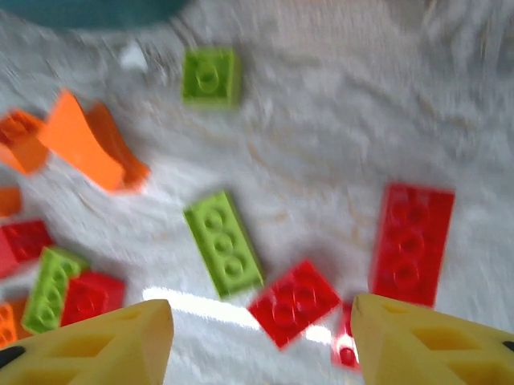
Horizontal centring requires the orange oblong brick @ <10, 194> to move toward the right.
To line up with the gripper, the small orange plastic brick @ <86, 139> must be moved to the right in this image.
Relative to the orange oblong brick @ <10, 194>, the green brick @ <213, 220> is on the right in the image.
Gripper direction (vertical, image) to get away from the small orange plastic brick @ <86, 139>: down.
